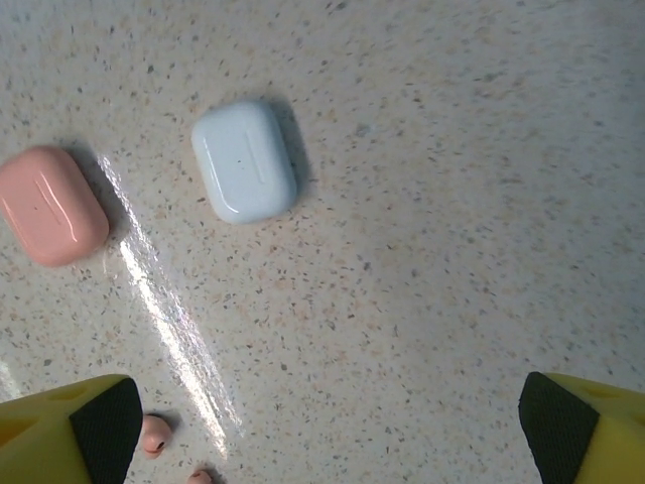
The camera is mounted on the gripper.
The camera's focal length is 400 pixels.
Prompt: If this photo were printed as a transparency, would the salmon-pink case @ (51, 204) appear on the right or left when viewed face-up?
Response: left

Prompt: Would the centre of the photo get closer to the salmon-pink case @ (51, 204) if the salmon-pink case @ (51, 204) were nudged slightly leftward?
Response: no

